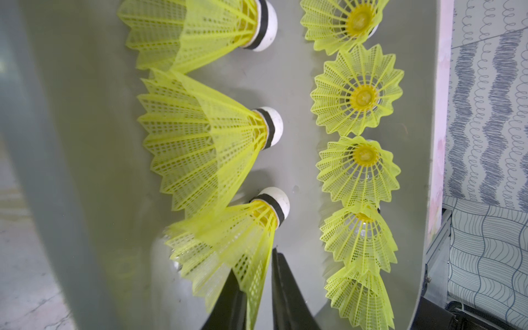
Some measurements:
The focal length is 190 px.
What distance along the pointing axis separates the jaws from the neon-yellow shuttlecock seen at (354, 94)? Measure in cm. 11.4
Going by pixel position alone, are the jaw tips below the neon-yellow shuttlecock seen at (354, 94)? yes
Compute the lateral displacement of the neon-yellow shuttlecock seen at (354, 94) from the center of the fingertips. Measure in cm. right 8.7
